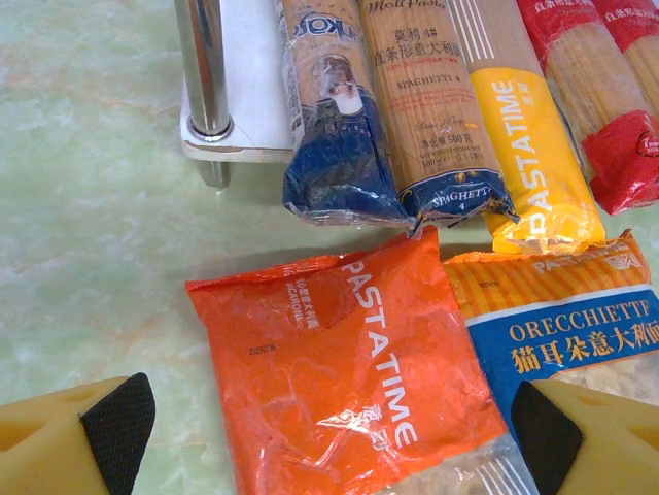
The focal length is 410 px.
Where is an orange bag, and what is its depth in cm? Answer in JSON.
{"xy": [340, 383], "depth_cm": 23.6}
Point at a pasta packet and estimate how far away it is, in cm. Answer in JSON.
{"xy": [335, 124], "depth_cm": 25.3}
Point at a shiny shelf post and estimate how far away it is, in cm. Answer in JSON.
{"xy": [203, 72], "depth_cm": 22.9}
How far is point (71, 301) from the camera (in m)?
0.274
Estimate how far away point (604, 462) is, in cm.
6.5
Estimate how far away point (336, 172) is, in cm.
23.6
